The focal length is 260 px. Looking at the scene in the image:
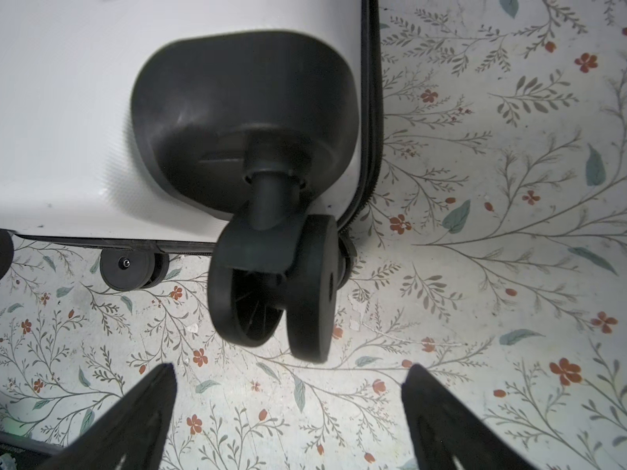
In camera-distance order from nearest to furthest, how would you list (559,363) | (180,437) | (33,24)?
(33,24) → (559,363) → (180,437)

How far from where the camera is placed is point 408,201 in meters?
0.267

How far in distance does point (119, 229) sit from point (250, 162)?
0.260 ft

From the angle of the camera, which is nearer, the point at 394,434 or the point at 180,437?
the point at 394,434

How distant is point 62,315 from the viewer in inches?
12.78

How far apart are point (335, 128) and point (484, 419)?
26.4cm

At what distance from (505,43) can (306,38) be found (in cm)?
29.1

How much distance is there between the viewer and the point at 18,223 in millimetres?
114

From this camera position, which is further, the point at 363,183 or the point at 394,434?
the point at 394,434

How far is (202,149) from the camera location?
0.088m

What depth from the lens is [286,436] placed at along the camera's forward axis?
259 millimetres

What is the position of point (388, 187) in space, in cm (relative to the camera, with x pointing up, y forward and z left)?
(4.5, 27.2, -7.3)

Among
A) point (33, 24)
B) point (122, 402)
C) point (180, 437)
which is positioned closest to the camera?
point (122, 402)

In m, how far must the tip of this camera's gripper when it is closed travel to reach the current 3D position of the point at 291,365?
0.187

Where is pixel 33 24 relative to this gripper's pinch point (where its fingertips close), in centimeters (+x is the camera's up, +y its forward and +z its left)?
(12.9, 0.0, 10.4)

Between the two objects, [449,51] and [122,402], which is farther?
[449,51]

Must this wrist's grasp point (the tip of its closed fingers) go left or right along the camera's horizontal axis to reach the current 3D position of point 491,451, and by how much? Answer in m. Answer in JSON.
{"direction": "right", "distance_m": 0.048}

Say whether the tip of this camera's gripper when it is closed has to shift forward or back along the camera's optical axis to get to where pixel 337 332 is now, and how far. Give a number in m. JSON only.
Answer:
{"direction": "forward", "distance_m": 0.168}

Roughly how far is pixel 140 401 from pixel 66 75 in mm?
112

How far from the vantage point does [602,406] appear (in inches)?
8.78

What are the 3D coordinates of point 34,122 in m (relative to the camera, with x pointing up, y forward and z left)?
(0.041, 0.091, 0.107)

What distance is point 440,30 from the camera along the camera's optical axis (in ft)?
0.927

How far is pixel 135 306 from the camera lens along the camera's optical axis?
0.307 meters

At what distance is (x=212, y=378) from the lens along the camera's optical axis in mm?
279

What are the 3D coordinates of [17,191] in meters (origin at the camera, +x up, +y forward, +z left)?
(0.016, 0.090, 0.114)

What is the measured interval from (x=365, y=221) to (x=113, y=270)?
10.77 inches

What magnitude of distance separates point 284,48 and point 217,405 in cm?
31.1
